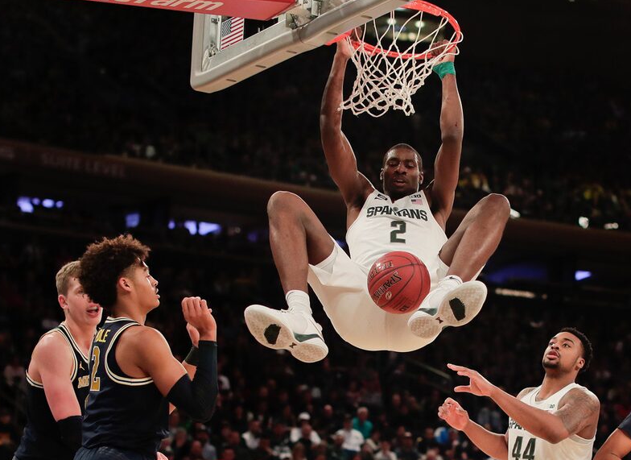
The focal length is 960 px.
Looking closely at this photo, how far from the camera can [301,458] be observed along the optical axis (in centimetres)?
1184

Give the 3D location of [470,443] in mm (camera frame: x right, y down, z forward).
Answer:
(2284, 3144, 14119)

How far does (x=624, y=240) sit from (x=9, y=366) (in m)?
13.5

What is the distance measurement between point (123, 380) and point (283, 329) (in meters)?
1.08

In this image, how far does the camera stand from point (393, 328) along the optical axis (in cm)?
543

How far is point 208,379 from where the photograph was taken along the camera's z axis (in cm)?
397

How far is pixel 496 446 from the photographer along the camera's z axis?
612 centimetres

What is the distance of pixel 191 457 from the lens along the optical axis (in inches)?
436

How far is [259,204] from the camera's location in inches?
772

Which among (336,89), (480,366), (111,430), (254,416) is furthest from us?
(480,366)

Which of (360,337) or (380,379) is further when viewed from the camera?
(380,379)

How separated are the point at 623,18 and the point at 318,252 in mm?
17332

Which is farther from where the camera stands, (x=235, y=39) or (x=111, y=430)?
(x=235, y=39)

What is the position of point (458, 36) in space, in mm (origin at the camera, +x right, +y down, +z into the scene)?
(872, -1179, 5843)

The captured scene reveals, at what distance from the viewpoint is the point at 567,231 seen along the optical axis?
2054 cm

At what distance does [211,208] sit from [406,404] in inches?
292

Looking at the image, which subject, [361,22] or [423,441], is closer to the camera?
[361,22]

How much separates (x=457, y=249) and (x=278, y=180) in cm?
1348

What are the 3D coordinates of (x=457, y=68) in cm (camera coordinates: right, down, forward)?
(356, -405, 2397)

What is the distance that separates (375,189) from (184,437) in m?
6.24

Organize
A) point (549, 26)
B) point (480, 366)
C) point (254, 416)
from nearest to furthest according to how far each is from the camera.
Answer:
point (254, 416) → point (480, 366) → point (549, 26)

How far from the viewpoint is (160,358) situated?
12.8 ft

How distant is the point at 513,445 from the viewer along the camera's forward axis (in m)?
5.90
